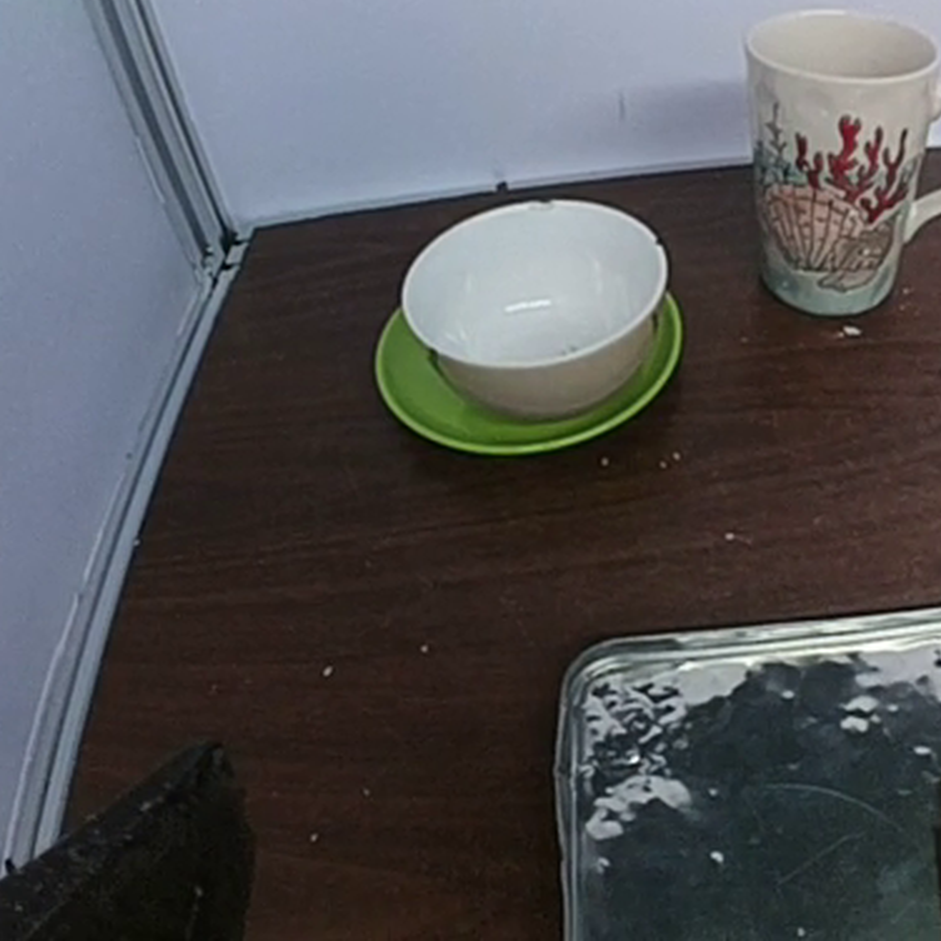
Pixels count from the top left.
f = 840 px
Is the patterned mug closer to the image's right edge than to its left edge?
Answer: yes
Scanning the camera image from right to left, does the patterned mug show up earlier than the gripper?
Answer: yes
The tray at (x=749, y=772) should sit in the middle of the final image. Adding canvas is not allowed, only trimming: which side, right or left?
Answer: left
